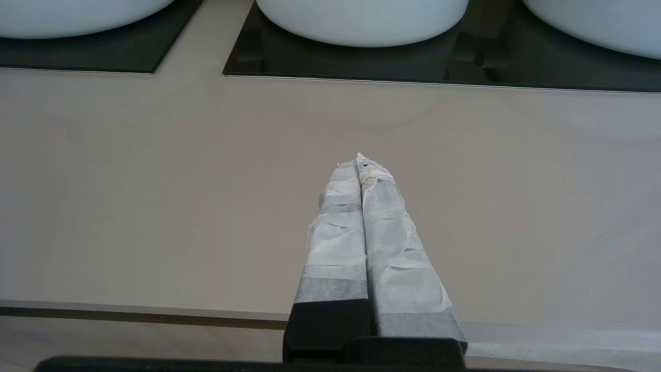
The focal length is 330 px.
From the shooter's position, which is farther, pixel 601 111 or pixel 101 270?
pixel 601 111

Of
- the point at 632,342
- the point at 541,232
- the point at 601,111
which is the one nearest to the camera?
the point at 632,342

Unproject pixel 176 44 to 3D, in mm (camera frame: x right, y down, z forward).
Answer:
(-200, -183, 424)

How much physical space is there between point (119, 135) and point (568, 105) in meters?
0.460

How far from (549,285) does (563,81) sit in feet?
0.855

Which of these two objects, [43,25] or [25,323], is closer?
[25,323]

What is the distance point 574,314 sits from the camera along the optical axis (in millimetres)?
217

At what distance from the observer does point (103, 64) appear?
15.42 inches

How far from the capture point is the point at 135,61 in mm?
396

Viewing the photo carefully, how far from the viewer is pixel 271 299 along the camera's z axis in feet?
0.734

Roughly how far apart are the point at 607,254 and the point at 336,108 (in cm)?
26.0

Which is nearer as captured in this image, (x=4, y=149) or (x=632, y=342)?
(x=632, y=342)

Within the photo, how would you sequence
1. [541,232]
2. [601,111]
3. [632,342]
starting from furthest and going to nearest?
[601,111] > [541,232] > [632,342]

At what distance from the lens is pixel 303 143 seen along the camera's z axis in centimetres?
31.4

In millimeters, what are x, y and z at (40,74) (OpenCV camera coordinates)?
(-340, -131, 383)

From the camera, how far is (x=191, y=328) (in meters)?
0.214

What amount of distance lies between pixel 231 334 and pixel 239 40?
14.12 inches

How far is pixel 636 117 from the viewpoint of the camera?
33.6 centimetres

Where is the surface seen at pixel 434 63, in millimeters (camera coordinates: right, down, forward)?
(121, -147, 392)

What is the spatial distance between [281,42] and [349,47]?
0.087 m

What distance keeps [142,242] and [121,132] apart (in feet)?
0.448

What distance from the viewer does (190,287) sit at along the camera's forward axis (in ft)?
0.752

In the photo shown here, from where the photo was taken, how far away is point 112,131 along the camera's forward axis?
326 millimetres
